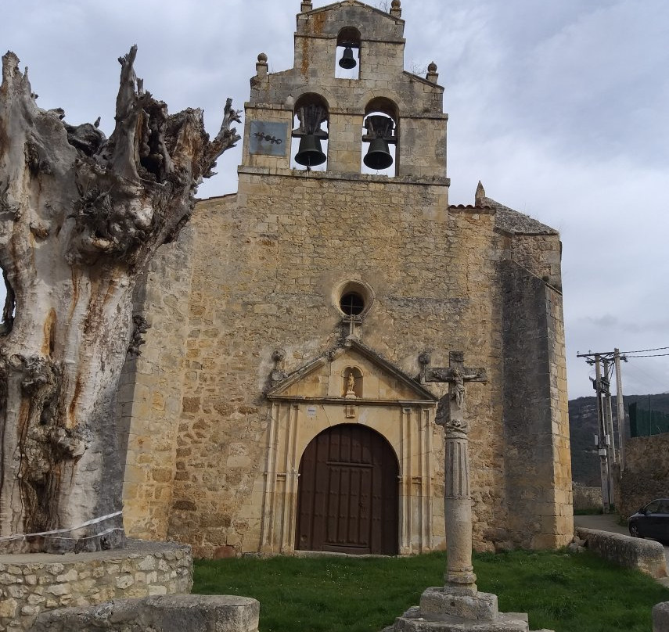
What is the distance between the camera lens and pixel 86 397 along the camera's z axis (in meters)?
5.05

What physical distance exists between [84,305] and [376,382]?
5286 mm

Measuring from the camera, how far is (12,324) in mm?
5184

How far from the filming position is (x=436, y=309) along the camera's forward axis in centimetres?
1012

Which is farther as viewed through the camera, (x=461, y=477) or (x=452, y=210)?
(x=452, y=210)

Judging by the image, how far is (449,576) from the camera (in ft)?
17.5

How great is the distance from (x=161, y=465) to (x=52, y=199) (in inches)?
189

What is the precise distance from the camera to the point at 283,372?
971 cm

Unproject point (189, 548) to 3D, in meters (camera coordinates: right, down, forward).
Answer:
(-1.14, 1.83, 5.09)

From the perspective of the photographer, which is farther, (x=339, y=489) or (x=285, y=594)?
(x=339, y=489)

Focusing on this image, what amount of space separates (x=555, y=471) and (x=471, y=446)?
1.21m

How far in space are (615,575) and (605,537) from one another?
1.17 meters

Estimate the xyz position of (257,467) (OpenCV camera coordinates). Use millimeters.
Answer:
(-1112, 2173, 9297)

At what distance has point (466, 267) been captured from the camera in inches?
410

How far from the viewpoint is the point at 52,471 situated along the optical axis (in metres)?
4.86

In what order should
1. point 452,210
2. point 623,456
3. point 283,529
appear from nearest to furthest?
point 283,529 → point 452,210 → point 623,456

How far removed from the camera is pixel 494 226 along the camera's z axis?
35.0 feet

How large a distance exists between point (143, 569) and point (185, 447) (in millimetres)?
4938

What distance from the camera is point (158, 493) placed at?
8.97 metres

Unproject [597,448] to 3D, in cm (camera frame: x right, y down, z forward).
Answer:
(924, 466, 2278)

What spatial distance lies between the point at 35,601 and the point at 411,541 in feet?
19.5

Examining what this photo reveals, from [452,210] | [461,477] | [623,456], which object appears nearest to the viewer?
[461,477]

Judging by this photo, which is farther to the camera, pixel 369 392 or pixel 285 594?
pixel 369 392
